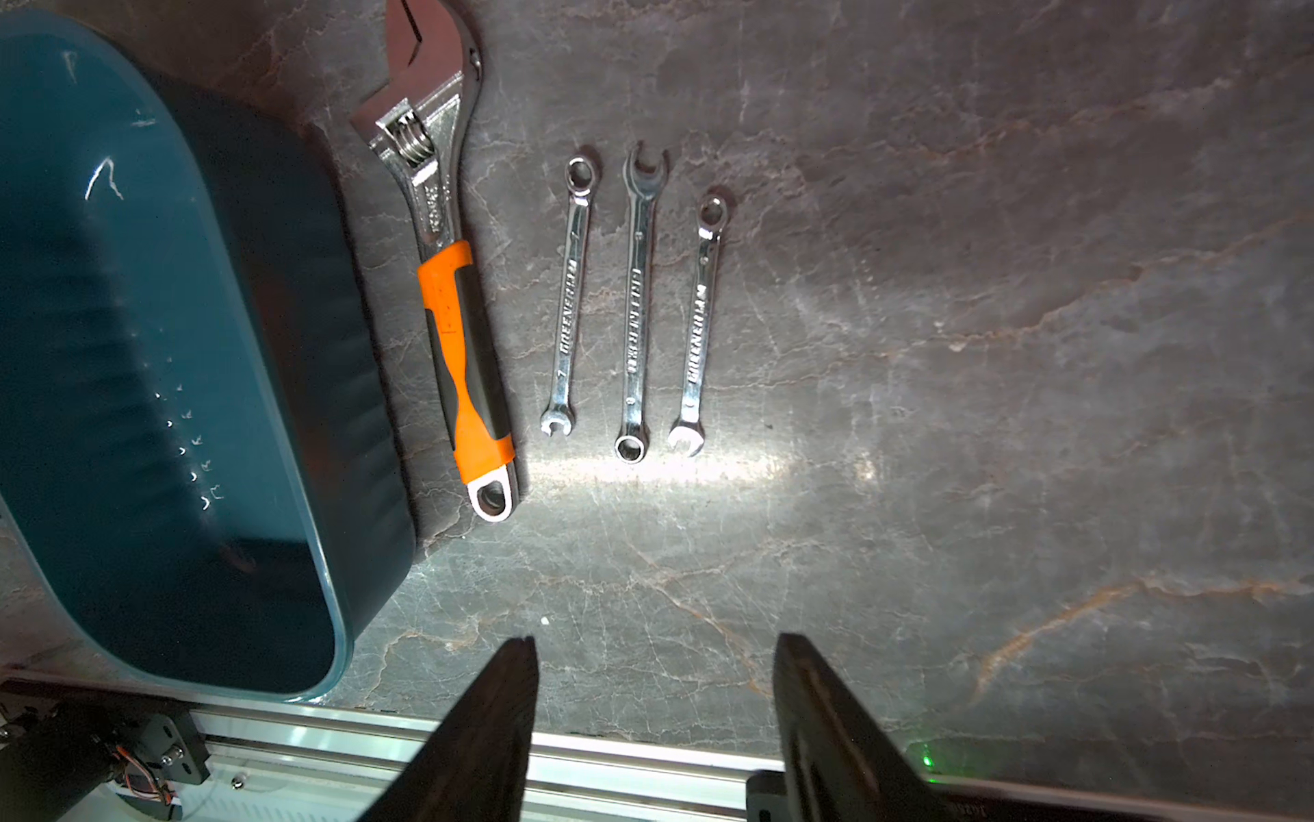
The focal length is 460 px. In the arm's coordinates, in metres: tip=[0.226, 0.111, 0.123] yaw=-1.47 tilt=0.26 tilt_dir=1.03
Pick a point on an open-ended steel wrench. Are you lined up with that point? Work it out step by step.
Open-ended steel wrench: pixel (686, 438)
Spot straight below the gripper: (708, 444)
Error right in the picture ≈ -0.010 m
Error up in the picture ≈ 0.002 m
Picture right, in the arm's axes = (cos(yaw), sin(yaw)) = (cos(-1.47), sin(-1.47)) = (0.101, -0.995)
Picture up, in the arm's axes = (-sin(yaw), cos(yaw)) = (0.995, 0.101)
Move = error right × picture right + error up × picture up = -0.010 × (0.101, -0.995) + 0.002 × (0.995, 0.101) = (0.001, 0.010) m
Target = tip + move = (0.226, 0.111) + (0.001, 0.010) = (0.227, 0.121) m
Length of the move = √(0.001² + 0.010²) = 0.010 m
Lined up (within 0.02 m)? 0.010 < 0.02, so yes
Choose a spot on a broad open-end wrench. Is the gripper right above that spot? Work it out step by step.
Broad open-end wrench: pixel (645, 181)
Spot straight below the gripper: (708, 444)
Error right in the picture ≈ -0.026 m
Error up in the picture ≈ 0.099 m
Picture right, in the arm's axes = (cos(yaw), sin(yaw)) = (cos(-1.47), sin(-1.47)) = (0.101, -0.995)
Picture up, in the arm's axes = (-sin(yaw), cos(yaw)) = (0.995, 0.101)
Move = error right × picture right + error up × picture up = -0.026 × (0.101, -0.995) + 0.099 × (0.995, 0.101) = (0.096, 0.036) m
Target = tip + move = (0.226, 0.111) + (0.096, 0.036) = (0.322, 0.147) m
Length of the move = √(0.096² + 0.036²) = 0.103 m
Lined up (within 0.02 m)? 0.103 ≥ 0.02, so no
